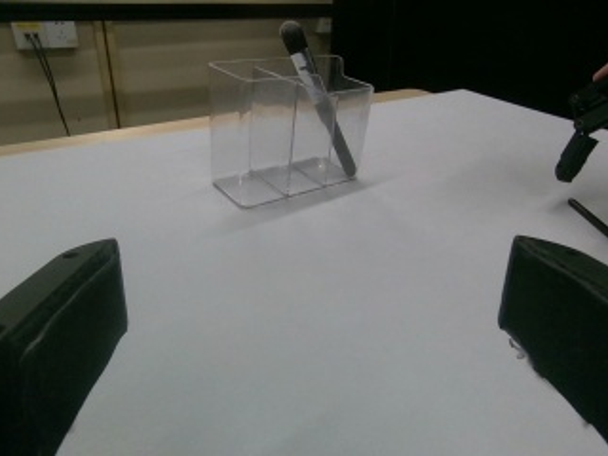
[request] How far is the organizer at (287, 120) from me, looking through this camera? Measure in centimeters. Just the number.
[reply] 30.7
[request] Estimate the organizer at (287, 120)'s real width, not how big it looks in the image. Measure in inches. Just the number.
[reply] 5.3
